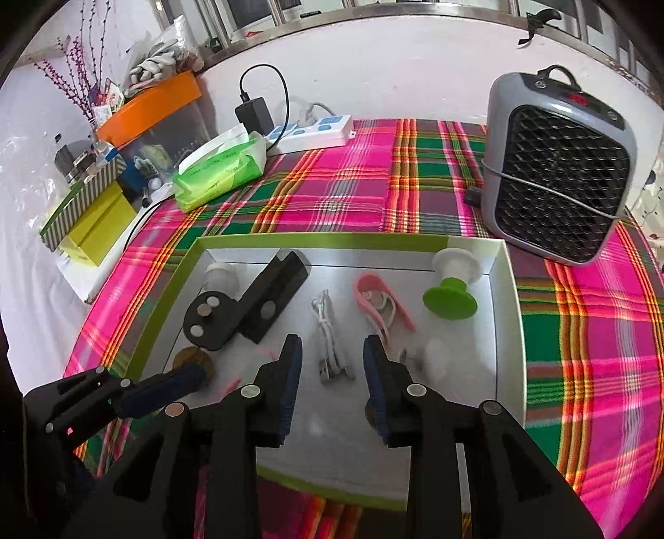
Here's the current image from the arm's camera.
point-to-point distance the green tissue pack at (220,172)–the green knob at (450,301) (centimeters):
31
the green tissue pack at (220,172) distance from lens (centimeters):
30
distance from camera to point (352,190) (centimeters):
25
point (423,389) / point (352,190) distance (centimeters):
21
nearer the camera, point (322,481) or the white spool at (457,263):
point (322,481)
